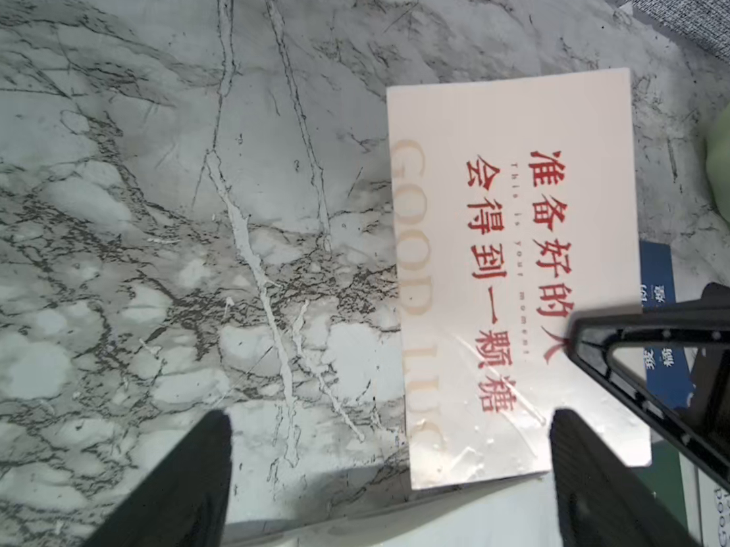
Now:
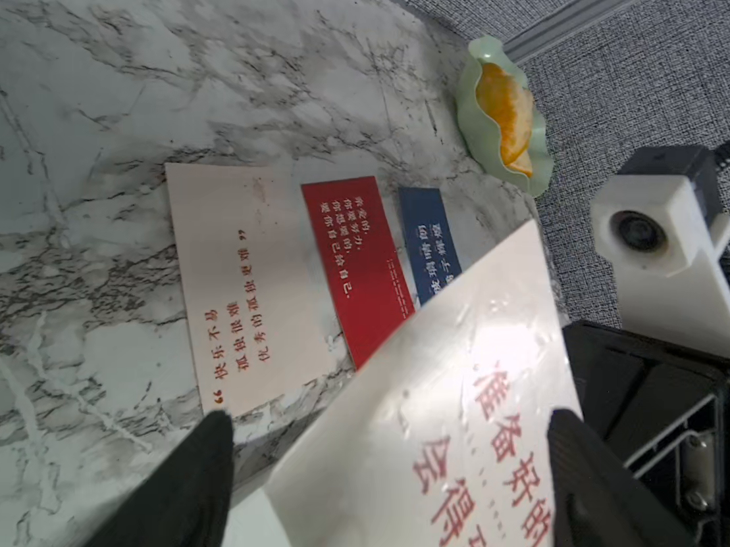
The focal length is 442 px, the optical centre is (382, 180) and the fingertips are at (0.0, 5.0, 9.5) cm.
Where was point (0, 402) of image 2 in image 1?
[272, 365]
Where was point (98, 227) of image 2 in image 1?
[351, 237]
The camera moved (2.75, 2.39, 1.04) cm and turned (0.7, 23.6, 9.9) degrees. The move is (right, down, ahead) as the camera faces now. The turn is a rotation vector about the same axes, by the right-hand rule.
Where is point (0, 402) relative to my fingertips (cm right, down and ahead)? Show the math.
In image 1: (272, 365)
Lens distortion: small
Without the rotation = (272, 365) rotated by (-0.7, -23.6, -9.9) degrees = (88, 447)
Shift in x = 88 - 0 = 88 px
Pixels from centre = 88 - 382 = -294 px
Depth = (focal length × move right - pixels from centre × move ahead) / shift = (442 × 2.75 - (-294) × 1.04) / 88 = (1215.5 - (-305.76)) / 88 = 1521.26 / 88 = 17.3 cm
Right of the camera ≈ -15.1 cm
Down from the camera ≈ 8.2 cm
Offset = (right, down, depth) - fingertips = (-15.1, 8.2, 17.3) - (0.0, 5.0, 9.5) = (-15.1, 3.2, 7.8) cm
Would the fingertips close on that exact spot? no
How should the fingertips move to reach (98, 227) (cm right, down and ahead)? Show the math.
In image 1: (351, 237)
Lens distortion: small
Without the rotation = (351, 237) rotated by (-0.7, -23.6, -9.9) degrees = (165, 272)
Shift in x = 165 - 98 = 67 px
Pixels from centre = 165 - 382 = -217 px
Depth = (focal length × move right - pixels from centre × move ahead) / shift = (442 × 2.75 - (-217) × 1.04) / 67 = (1215.5 - (-225.68)) / 67 = 1441.18 / 67 = 21.5 cm
Right of the camera ≈ -13.9 cm
Down from the camera ≈ 2.2 cm
Offset = (right, down, depth) - fingertips = (-13.9, 2.2, 21.5) - (0.0, 5.0, 9.5) = (-13.9, -2.8, 12.0) cm
Would the fingertips close on that exact spot? no
